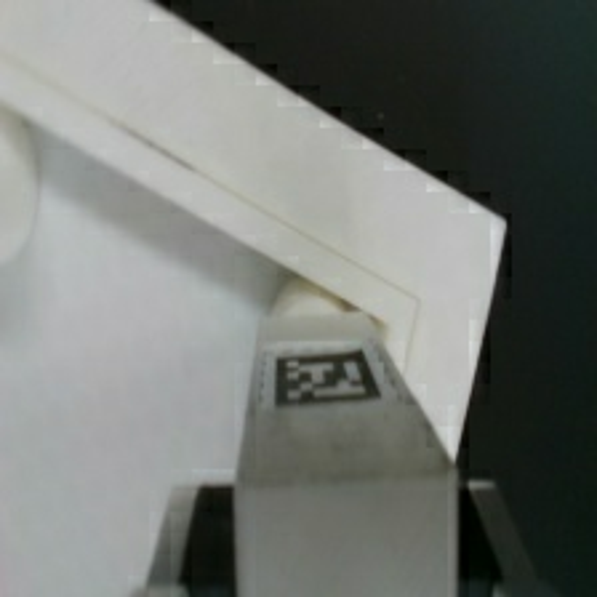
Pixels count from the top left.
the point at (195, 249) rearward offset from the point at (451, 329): 2 centimetres.
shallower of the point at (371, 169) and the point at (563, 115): The point at (371, 169).
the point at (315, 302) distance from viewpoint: 13 centimetres.
